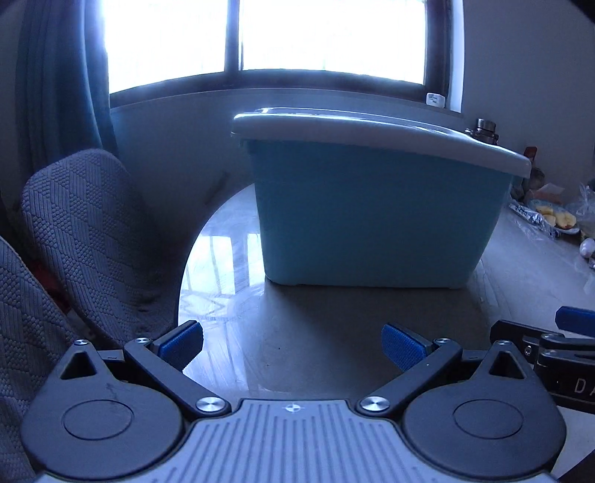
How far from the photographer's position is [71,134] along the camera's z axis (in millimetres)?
594

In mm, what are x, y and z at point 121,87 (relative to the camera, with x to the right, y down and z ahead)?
(-669, -659, 765)

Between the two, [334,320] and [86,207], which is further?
[86,207]

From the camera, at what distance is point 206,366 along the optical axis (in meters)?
0.239

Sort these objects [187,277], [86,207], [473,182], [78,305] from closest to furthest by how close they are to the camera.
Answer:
[473,182], [187,277], [78,305], [86,207]

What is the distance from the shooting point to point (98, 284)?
596 millimetres

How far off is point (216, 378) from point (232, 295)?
0.122 m

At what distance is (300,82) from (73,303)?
896mm

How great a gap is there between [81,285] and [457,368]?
738mm

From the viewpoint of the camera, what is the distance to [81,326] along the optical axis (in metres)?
0.491

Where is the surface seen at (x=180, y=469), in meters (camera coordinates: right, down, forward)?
(-0.022, 0.040, 0.039)

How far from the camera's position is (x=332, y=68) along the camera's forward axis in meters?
0.766

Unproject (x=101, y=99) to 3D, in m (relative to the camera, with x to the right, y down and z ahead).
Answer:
(-0.650, -0.533, 0.653)

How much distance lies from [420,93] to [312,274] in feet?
2.659

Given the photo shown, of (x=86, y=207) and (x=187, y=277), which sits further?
(x=86, y=207)

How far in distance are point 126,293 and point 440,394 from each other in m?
0.820

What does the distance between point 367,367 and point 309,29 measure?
37.61 inches

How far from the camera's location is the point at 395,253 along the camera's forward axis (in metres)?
0.288

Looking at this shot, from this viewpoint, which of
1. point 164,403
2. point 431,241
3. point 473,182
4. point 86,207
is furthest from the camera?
point 86,207

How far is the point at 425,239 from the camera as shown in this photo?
0.271 m

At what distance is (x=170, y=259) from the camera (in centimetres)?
93.9

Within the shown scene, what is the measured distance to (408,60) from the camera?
71.8 cm
